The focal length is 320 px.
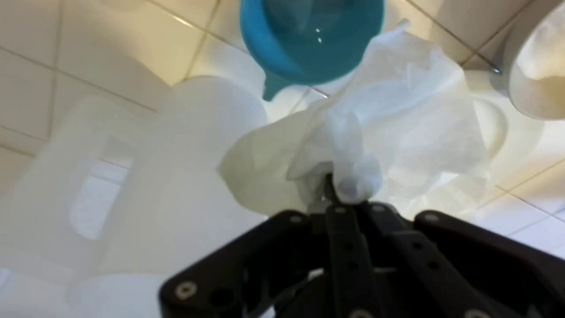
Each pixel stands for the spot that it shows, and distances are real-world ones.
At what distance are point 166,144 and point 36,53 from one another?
169mm

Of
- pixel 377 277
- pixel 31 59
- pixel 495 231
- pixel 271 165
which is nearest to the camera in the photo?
pixel 377 277

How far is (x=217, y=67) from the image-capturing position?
31.5cm

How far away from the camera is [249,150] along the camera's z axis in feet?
0.57

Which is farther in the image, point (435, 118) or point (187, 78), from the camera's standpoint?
point (187, 78)

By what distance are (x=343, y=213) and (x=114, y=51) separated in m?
0.28

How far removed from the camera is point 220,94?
1.013 feet

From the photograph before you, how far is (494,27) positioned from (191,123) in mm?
276

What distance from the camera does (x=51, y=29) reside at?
28.3 cm

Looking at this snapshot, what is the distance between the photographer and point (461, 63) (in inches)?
12.18

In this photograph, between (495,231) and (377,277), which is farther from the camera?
(495,231)

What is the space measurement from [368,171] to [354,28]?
0.500ft

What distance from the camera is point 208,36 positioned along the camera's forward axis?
0.29 meters

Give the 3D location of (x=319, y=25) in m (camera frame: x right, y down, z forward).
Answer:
(0.030, -0.114, 0.275)

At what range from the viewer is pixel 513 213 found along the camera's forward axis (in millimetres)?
488

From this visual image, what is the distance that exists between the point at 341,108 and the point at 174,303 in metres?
0.10

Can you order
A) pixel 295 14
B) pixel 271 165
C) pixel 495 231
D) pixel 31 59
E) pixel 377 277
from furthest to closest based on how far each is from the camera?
pixel 495 231 > pixel 31 59 > pixel 295 14 > pixel 271 165 > pixel 377 277

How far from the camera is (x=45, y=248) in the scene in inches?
6.91

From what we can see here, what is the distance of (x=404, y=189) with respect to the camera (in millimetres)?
159

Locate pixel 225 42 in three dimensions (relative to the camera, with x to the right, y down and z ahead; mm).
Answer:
(-53, -107, 295)

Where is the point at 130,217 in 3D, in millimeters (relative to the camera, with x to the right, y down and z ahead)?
(-96, 37, 204)

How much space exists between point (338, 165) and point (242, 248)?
0.06 meters

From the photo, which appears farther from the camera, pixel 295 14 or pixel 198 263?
pixel 295 14
